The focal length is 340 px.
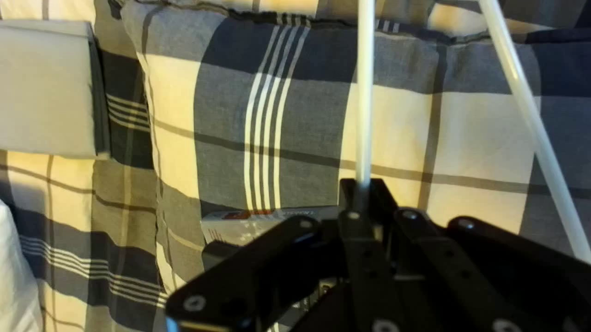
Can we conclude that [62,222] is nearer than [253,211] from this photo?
No

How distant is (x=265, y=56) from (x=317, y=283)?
0.874 feet

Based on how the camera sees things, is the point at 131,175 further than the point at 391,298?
Yes

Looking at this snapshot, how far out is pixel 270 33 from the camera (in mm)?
352

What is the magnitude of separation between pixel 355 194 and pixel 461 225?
4.5cm

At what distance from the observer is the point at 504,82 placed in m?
0.285

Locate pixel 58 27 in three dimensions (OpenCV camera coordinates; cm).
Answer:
(-33.9, -19.7, 47.9)

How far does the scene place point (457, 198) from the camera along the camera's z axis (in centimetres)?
28.9

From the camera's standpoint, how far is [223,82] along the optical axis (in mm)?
337

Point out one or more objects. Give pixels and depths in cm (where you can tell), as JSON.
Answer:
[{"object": "hanger", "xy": [364, 92]}, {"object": "pillow", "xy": [406, 134], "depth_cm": 29.8}]

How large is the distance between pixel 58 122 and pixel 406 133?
49.7 centimetres

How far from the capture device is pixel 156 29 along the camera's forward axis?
360 mm

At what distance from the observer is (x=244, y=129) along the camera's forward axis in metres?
0.336

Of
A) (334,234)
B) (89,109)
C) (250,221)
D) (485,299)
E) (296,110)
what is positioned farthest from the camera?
(89,109)

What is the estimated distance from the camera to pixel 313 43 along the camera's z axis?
34.2 cm

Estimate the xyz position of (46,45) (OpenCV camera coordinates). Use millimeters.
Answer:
(-350, -170, 472)

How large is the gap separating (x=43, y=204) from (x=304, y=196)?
0.526 metres

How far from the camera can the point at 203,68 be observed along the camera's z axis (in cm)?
34.2
